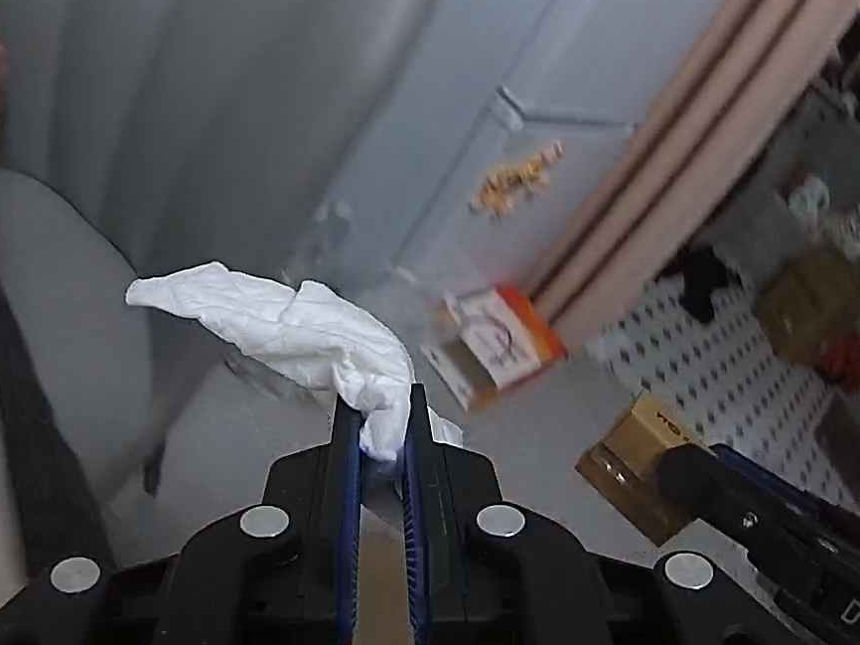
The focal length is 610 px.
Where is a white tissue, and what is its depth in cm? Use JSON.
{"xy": [323, 342], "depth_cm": 13.0}
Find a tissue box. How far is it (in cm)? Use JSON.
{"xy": [621, 467], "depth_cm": 18.8}
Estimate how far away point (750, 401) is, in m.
1.72
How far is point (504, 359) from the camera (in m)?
1.21
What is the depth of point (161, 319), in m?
0.51
